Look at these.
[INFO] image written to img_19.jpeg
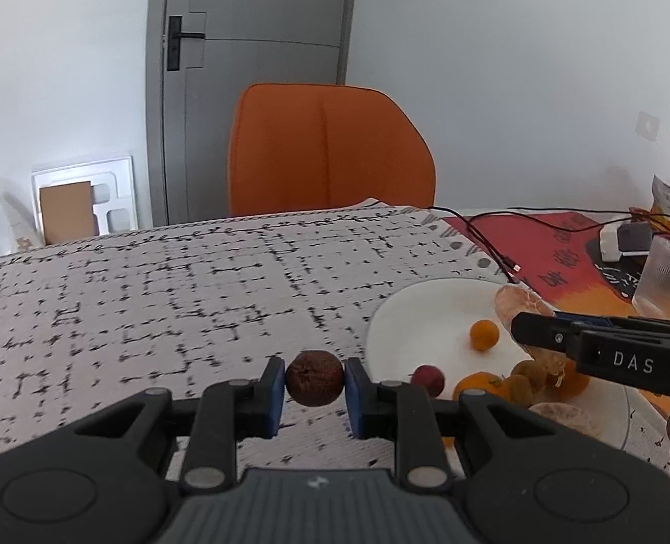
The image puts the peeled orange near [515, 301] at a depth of 9 inches.
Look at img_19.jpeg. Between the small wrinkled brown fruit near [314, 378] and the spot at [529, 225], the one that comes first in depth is the small wrinkled brown fruit near [314, 378].
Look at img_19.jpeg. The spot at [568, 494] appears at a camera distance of 2 inches.
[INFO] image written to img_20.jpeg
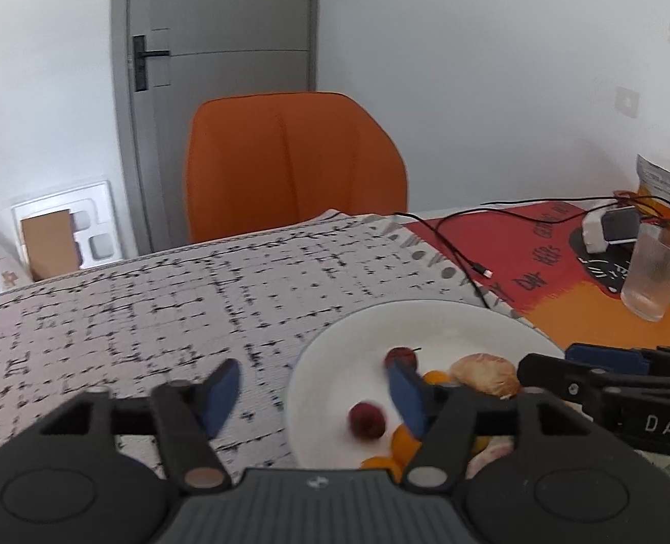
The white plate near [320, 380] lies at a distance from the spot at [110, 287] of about 10 inches.
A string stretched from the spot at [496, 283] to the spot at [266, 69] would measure 57 inches.
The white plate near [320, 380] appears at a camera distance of 9 inches.
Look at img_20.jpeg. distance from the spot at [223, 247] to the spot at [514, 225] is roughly 17 inches
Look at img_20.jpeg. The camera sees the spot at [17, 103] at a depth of 39 inches.
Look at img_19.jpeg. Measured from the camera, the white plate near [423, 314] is 11 inches away.
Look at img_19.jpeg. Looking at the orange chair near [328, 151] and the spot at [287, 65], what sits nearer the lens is the orange chair near [328, 151].
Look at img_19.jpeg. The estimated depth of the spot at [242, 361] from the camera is 10 inches.
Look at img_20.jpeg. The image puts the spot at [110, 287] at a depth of 14 inches.
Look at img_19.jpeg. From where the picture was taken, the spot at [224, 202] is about 65 inches away.
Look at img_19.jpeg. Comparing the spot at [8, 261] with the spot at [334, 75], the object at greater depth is the spot at [334, 75].
